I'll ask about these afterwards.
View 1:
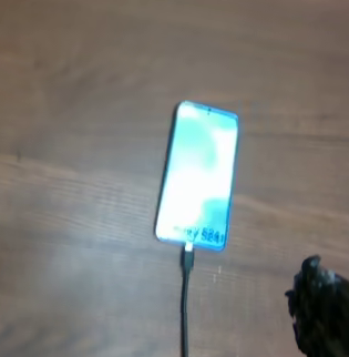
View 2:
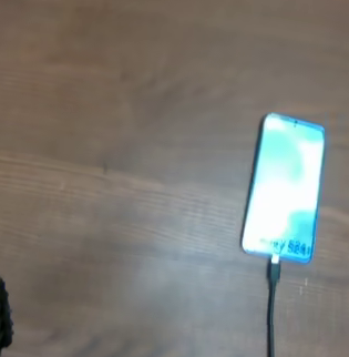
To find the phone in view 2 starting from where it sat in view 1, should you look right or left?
right

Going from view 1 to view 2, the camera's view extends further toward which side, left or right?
left

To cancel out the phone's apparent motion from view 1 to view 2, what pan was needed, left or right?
right

